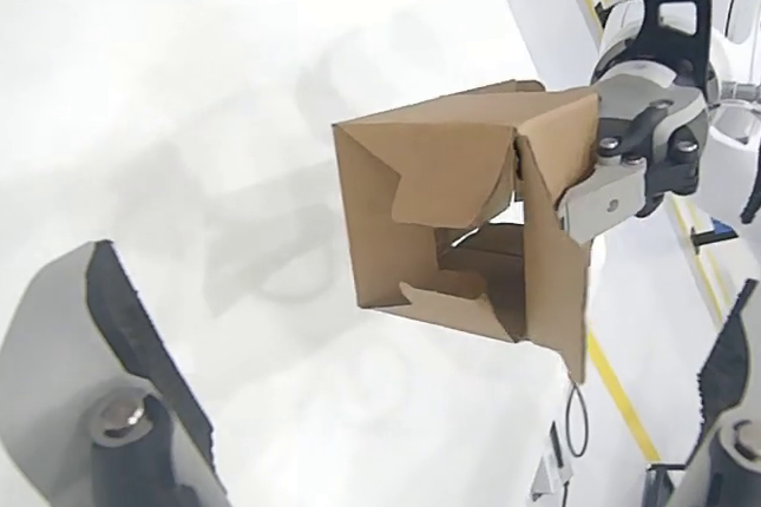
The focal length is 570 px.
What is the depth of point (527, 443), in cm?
52.0
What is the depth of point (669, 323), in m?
2.731
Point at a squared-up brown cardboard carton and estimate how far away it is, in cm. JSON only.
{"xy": [425, 191], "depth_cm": 20.3}
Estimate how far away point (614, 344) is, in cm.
221.1
